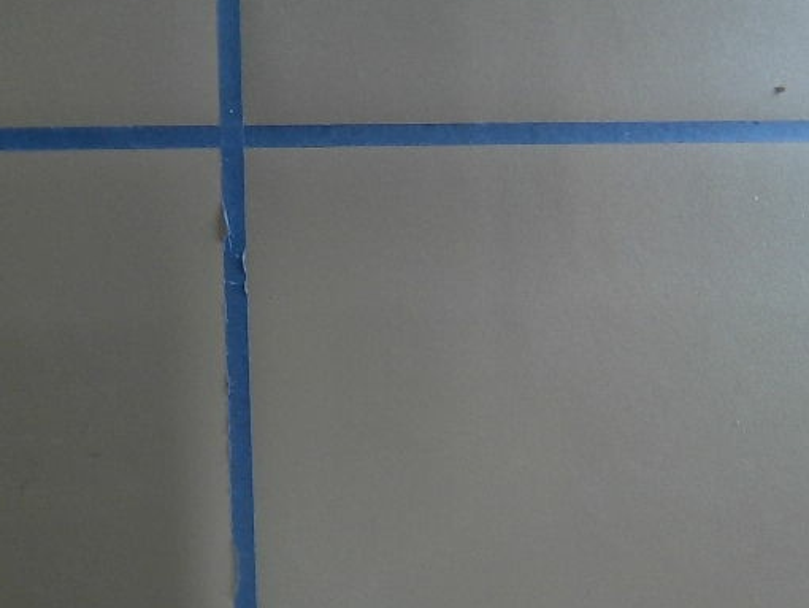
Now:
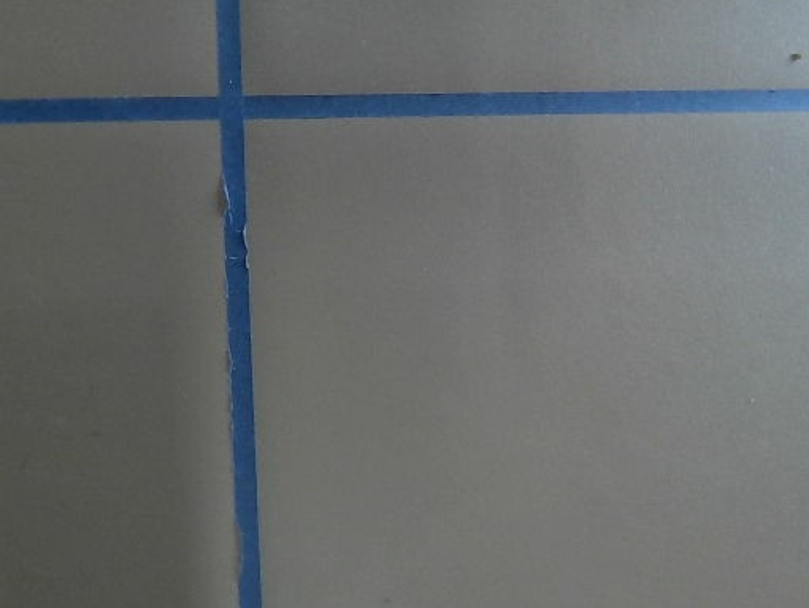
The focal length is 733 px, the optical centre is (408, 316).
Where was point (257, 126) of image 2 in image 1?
[257, 154]
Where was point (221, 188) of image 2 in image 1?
[221, 214]
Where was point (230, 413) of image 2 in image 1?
[228, 435]
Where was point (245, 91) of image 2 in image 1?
[245, 120]
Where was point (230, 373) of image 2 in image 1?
[229, 396]
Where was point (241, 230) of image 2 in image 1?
[241, 256]
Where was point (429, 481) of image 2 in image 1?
[423, 502]
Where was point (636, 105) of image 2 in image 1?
[626, 135]
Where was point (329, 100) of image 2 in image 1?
[327, 130]
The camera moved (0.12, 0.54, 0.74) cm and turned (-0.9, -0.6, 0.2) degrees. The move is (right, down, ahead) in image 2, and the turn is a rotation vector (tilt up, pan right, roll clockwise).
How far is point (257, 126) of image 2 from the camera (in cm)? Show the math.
In image 1: (257, 154)
Lens distortion: small
Without the rotation = (257, 154) rotated by (0.9, 0.6, -0.2) degrees = (264, 143)
Parallax in y = 143 - 126 = 17 px
Pixels from centre = 143 - 316 = -173 px
Depth = (focal length * move down - pixels from centre * move ahead) / parallax = (733 * 0.54 - (-173) * 0.74) / 17 = (395.82 - (-128.02)) / 17 = 523.84 / 17 = 30.8 cm
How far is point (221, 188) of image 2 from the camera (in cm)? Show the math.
In image 1: (221, 214)
Lens distortion: small
Without the rotation = (221, 214) rotated by (0.9, 0.6, -0.2) degrees = (228, 203)
Parallax in y = 203 - 188 = 15 px
Pixels from centre = 203 - 316 = -113 px
Depth = (focal length * move down - pixels from centre * move ahead) / parallax = (733 * 0.54 - (-113) * 0.74) / 15 = (395.82 - (-83.62)) / 15 = 479.44 / 15 = 32.0 cm
